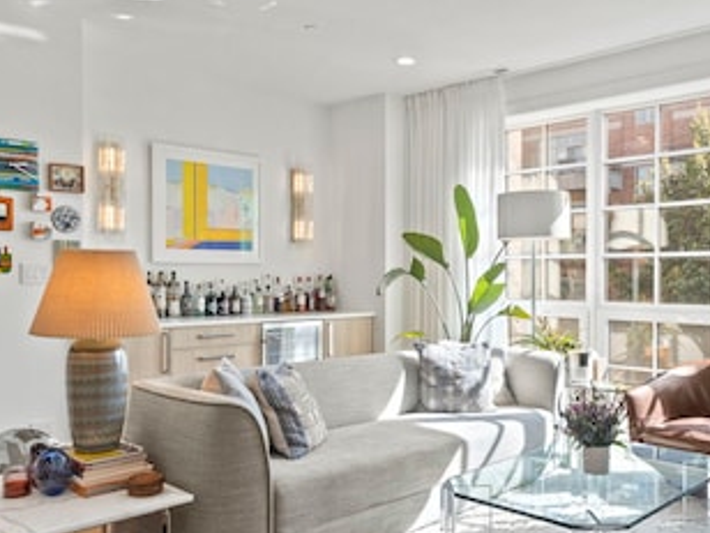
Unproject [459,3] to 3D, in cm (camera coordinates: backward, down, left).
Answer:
(-413, -142, -58)

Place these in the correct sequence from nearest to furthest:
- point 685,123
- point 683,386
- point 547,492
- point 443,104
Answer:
point 547,492
point 683,386
point 685,123
point 443,104

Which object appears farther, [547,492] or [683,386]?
[683,386]

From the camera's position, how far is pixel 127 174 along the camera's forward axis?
5326 mm

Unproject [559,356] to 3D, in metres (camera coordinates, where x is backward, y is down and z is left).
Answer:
(-4.36, 0.54, -1.22)

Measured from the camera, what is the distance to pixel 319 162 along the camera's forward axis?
21.1 feet

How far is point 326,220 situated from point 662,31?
3043mm

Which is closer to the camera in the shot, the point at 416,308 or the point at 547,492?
the point at 547,492

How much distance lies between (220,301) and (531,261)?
232 centimetres

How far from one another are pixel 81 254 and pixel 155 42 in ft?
8.67

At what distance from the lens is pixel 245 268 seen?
5896mm

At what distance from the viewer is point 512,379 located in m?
4.45

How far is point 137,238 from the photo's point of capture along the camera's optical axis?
5.34 meters

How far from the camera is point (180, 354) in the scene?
488cm

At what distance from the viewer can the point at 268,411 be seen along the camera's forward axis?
10.6 ft

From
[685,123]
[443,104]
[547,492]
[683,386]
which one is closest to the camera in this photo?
[547,492]

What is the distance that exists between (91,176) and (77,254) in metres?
2.50

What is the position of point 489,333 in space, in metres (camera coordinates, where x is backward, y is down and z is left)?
(-5.70, 0.52, -1.04)

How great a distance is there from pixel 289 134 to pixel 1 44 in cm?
234

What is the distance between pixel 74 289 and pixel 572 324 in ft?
12.1

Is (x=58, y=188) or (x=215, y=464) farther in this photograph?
(x=58, y=188)

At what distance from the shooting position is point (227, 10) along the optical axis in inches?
172

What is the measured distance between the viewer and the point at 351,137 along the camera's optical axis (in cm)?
633
